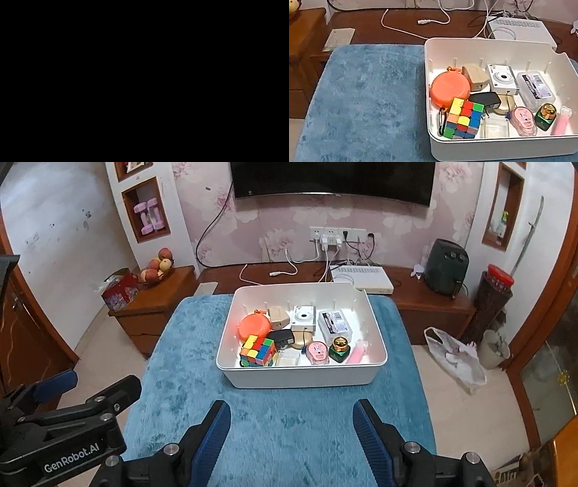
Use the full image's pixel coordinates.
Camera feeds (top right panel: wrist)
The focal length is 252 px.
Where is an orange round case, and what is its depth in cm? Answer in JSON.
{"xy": [450, 88], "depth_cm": 45.9}
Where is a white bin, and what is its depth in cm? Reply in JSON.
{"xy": [499, 151], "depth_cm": 38.5}
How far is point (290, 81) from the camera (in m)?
1.02
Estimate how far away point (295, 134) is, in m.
1.23
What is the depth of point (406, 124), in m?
0.46
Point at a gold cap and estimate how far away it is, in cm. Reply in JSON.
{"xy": [545, 116], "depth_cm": 43.3}
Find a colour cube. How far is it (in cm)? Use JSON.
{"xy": [462, 119], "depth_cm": 40.4}
